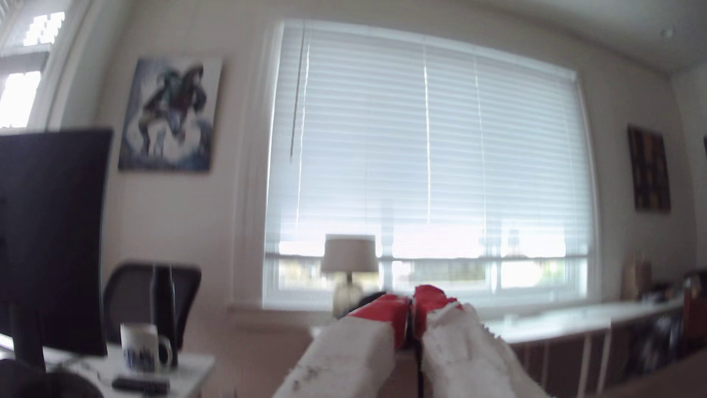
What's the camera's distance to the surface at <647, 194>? 2.55 m
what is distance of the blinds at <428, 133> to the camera 2.28 m
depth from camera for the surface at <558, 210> 2.39 m
